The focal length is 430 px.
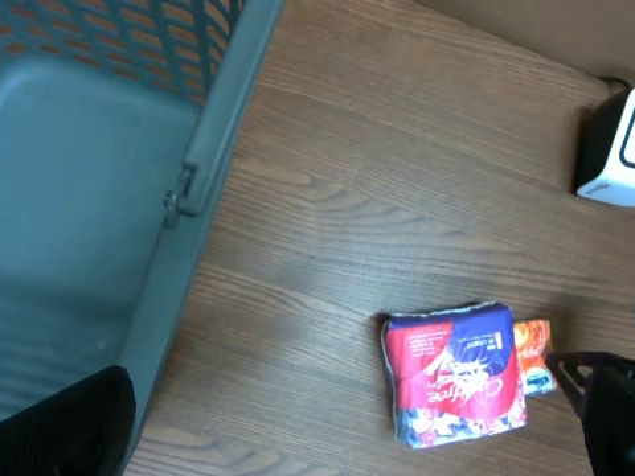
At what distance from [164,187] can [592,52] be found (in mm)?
526

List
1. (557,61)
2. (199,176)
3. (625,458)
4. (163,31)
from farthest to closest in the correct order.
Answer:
(557,61), (163,31), (199,176), (625,458)

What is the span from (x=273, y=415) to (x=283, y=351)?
2.57 inches

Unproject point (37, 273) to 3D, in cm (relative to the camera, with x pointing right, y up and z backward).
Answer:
(-26.9, -3.4, -43.4)

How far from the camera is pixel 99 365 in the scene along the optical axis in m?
0.43

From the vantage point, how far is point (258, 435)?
1.433 ft

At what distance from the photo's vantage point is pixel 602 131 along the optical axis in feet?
1.56

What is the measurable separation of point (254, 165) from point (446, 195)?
8.65 inches

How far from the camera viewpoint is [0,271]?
1.413ft

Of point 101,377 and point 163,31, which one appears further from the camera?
point 163,31

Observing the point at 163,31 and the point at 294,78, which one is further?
the point at 294,78

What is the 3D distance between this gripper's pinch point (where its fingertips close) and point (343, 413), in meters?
0.38

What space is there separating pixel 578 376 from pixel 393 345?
0.18 meters

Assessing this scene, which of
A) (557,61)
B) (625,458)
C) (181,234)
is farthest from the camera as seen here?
(557,61)

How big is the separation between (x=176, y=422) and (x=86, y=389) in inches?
15.44

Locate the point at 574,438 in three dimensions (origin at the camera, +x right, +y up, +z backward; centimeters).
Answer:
(29.6, -23.1, -46.7)

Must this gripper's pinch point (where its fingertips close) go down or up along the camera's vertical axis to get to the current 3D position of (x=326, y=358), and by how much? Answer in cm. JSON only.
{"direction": "down", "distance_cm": 9.3}

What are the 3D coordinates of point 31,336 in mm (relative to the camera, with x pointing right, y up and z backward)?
(-269, -93, -425)

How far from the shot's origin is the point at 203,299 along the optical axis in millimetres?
448

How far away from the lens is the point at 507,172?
0.50 metres

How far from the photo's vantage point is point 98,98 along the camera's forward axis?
461 millimetres

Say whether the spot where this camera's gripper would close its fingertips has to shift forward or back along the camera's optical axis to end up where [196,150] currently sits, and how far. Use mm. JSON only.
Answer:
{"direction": "forward", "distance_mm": 115}

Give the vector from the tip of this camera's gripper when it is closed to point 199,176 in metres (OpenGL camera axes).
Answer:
(-0.062, 0.063, -0.113)

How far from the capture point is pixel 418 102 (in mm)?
502

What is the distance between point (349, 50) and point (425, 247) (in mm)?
247

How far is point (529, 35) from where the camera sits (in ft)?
1.67

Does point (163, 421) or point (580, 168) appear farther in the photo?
point (580, 168)
